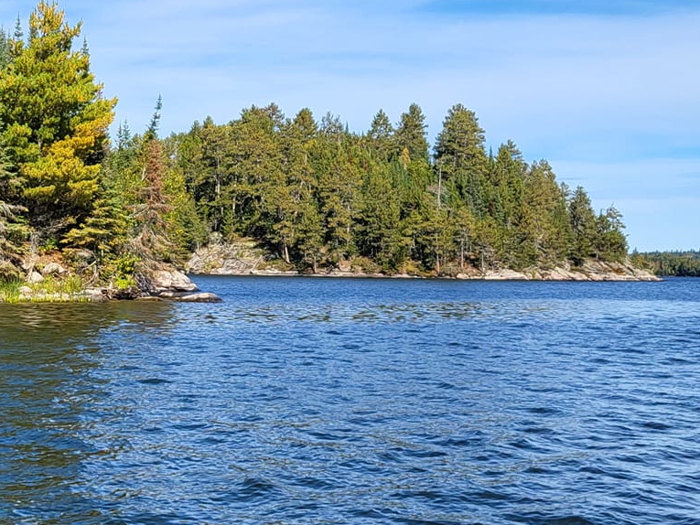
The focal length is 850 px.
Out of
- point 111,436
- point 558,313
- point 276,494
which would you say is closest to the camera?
point 276,494

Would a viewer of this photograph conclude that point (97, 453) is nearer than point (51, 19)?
Yes

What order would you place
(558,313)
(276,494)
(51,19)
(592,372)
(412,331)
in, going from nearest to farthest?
(276,494)
(592,372)
(412,331)
(51,19)
(558,313)

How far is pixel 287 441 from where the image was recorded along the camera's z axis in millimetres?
18785

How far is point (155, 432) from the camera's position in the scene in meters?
18.7

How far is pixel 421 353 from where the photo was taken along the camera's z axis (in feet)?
125

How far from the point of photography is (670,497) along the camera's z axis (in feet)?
55.7

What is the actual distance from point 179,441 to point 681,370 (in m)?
26.3

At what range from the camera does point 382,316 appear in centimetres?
5946

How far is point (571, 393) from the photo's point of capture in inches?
1155

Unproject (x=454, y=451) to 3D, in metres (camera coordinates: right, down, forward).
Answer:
(2.02, 4.01, 19.19)

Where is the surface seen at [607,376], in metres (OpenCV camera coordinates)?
(8.98, 4.20, 34.69)

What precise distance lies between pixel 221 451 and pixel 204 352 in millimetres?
16962

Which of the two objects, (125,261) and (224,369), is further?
(125,261)

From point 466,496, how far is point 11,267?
4737 centimetres

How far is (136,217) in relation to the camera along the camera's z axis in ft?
226

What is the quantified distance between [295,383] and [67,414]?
909 centimetres

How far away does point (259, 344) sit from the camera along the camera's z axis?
1508 inches

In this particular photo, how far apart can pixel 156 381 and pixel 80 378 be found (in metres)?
2.30

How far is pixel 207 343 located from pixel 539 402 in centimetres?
1565

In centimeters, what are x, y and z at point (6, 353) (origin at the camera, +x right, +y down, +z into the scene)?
(-1222, 329, 2872)

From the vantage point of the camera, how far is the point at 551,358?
39.3 m

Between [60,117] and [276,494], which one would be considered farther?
[60,117]
